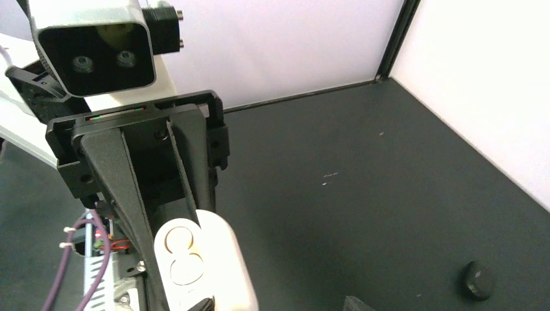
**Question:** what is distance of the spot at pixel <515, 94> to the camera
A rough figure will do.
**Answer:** 590 mm

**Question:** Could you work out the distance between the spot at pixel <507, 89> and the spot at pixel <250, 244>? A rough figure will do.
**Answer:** 633 mm

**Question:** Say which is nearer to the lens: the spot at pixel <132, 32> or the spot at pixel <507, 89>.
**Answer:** the spot at pixel <132, 32>

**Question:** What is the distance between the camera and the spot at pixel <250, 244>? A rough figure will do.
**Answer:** 478 mm

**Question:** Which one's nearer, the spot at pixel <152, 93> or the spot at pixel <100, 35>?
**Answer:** the spot at pixel <100, 35>

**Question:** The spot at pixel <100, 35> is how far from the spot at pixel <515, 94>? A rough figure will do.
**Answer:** 759 mm

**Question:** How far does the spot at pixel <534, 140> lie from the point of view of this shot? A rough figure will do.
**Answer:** 577 mm

